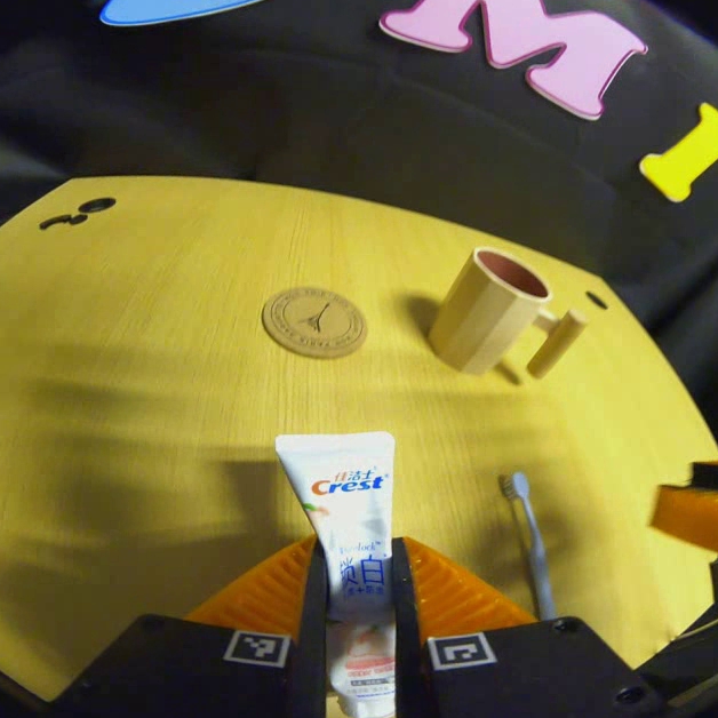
### open gripper how much for the round coaster?
I'd say 94 millimeters.

### Estimate how far from the lens the beige cup is.
266 millimeters from the camera.

### which of the toothbrush and the round coaster does the camera see from farther away
It would be the round coaster.

